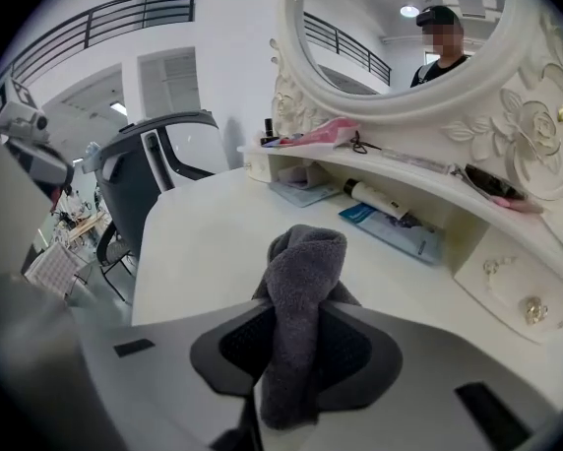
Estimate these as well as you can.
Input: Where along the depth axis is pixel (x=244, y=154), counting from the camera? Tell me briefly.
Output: Roughly 16.3 inches from the viewpoint.
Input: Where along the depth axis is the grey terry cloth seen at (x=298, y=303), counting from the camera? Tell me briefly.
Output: Roughly 3.2 inches from the viewpoint.
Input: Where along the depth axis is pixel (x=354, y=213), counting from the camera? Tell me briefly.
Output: Roughly 8.4 inches from the viewpoint.
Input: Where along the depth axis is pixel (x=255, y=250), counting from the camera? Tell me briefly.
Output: Roughly 7.1 inches from the viewpoint.
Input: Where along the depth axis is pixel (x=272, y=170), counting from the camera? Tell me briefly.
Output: Roughly 13.9 inches from the viewpoint.
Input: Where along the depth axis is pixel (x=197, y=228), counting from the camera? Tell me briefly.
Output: Roughly 9.5 inches from the viewpoint.
